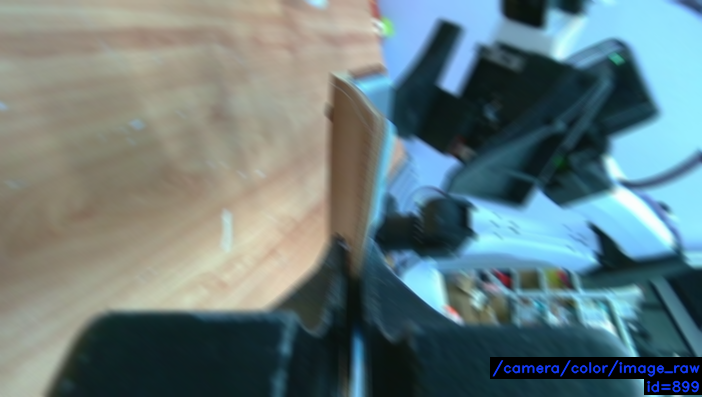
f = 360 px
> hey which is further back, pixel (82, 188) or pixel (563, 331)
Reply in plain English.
Comparing pixel (82, 188) with pixel (563, 331), the object at greater depth is pixel (82, 188).
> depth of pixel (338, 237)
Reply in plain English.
The image puts pixel (338, 237) at a depth of 13.7 cm.
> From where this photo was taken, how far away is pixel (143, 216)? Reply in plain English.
The depth of pixel (143, 216) is 23.9 cm.
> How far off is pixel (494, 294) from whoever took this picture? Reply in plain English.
Pixel (494, 294) has a depth from the camera of 488.1 cm.
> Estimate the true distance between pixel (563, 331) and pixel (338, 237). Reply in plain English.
Going straight from pixel (563, 331) to pixel (338, 237) covers 10.7 cm.
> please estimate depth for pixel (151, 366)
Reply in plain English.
From the viewpoint of this photo, pixel (151, 366) is 3.1 cm away.
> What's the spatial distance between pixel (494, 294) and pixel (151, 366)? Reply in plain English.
A string stretched from pixel (494, 294) to pixel (151, 366) would measure 535.6 cm.
